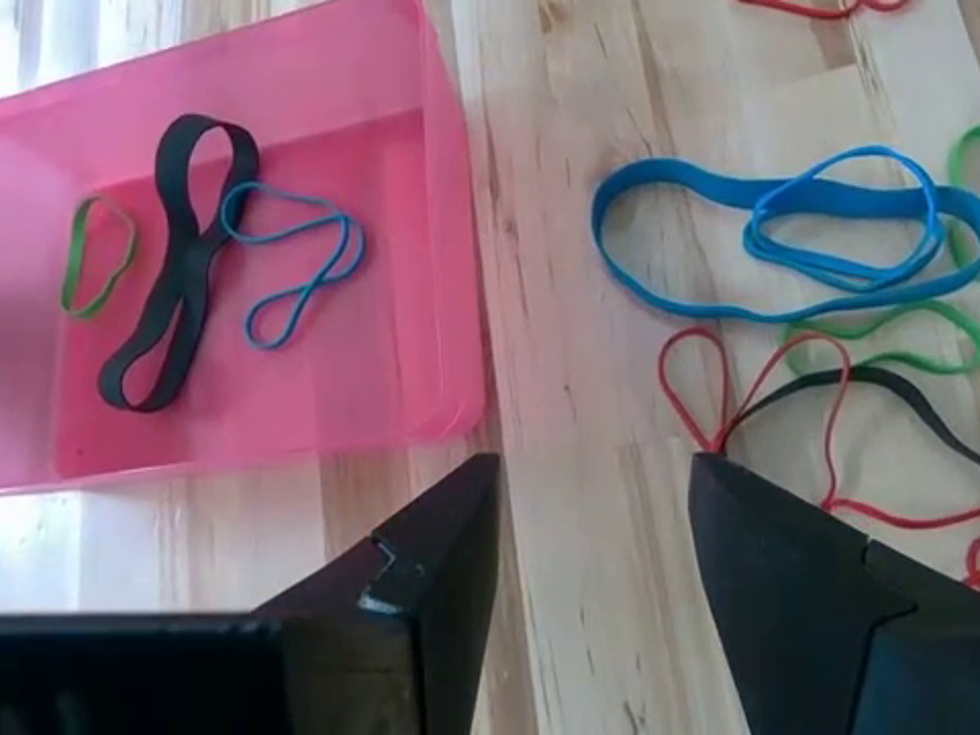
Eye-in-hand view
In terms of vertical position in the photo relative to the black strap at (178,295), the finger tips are further down.
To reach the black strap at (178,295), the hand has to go left.
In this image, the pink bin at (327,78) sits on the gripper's left.
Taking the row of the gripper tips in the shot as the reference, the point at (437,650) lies below it.
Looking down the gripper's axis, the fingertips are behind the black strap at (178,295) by 0.225 metres.
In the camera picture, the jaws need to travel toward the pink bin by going up.
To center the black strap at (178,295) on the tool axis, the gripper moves 0.196 metres left and 0.020 metres down.
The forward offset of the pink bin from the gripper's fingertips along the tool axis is 0.236 metres.
